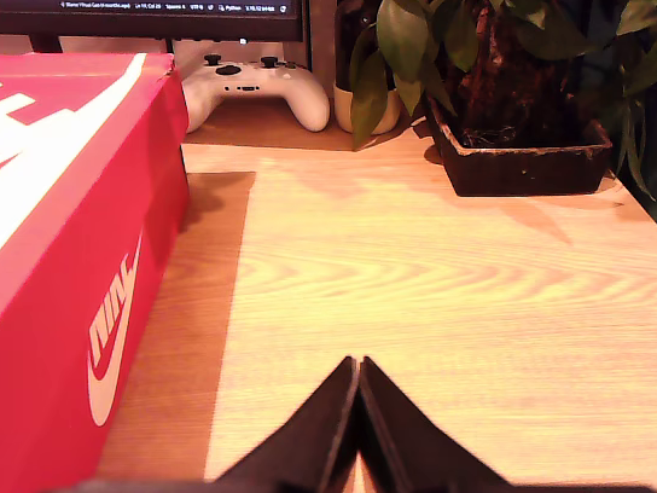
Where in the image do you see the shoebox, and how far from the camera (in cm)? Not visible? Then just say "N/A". (52, 243), 20.7 cm
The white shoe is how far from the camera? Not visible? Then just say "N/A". N/A
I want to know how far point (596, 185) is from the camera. 43.7 cm
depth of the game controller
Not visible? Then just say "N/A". 55.1 cm
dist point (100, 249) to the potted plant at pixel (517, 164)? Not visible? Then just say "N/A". 30.7 cm
